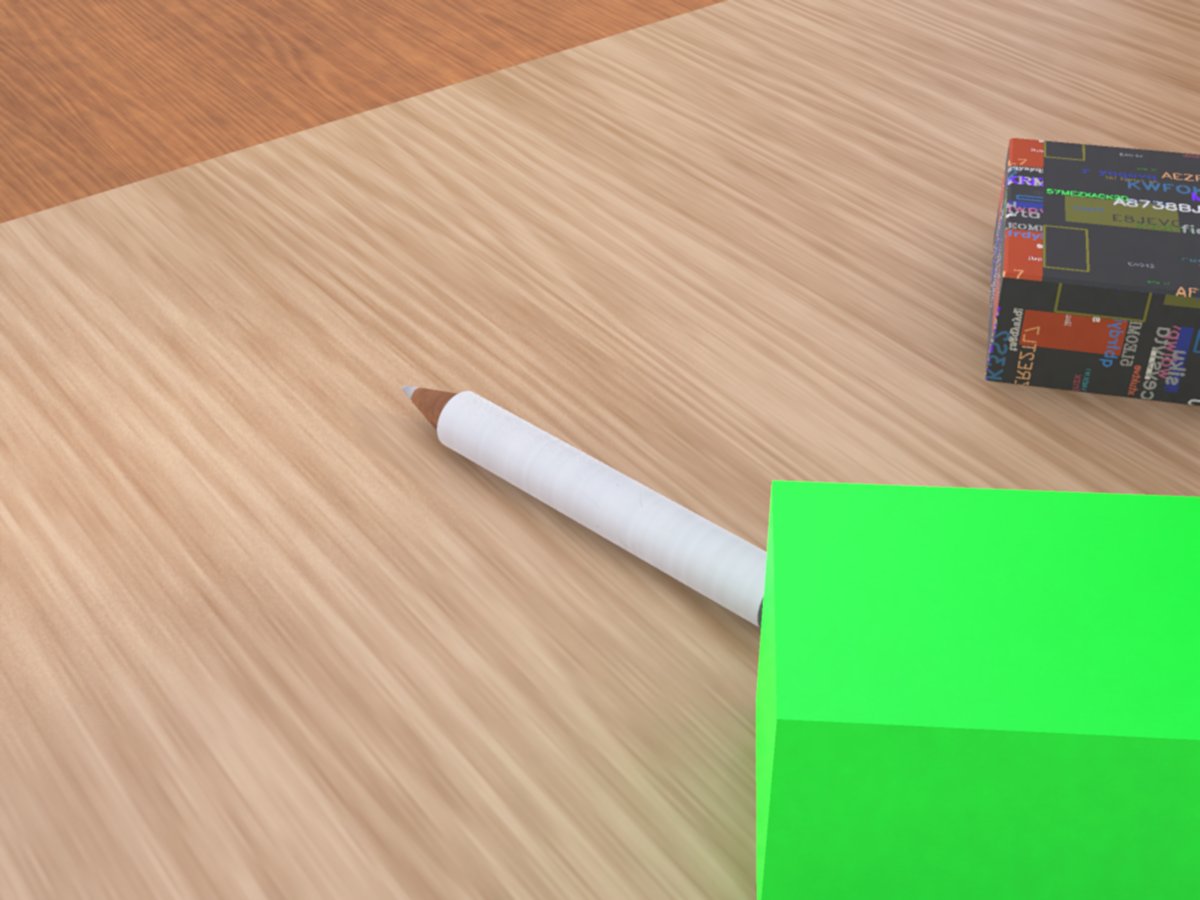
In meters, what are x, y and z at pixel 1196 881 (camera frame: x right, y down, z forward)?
(0.086, 0.062, 0.219)

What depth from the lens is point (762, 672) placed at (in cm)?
25.4

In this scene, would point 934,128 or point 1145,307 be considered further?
point 934,128

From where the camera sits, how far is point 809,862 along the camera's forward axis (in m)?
0.223

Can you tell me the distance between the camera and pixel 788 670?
212 mm

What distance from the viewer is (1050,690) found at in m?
0.209

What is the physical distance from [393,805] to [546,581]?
0.061 meters

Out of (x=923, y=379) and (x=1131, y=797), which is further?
(x=923, y=379)

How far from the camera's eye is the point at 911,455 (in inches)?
13.19

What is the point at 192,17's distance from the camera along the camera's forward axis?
255.3 centimetres

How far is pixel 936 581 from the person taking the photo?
226mm

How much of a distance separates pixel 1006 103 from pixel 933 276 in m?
0.111

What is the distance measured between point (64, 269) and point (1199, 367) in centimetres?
28.5

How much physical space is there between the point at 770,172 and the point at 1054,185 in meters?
0.095

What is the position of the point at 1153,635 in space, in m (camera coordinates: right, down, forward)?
(0.079, 0.026, 0.217)

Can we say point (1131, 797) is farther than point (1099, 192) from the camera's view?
No

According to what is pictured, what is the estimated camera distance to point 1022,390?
1.161 feet
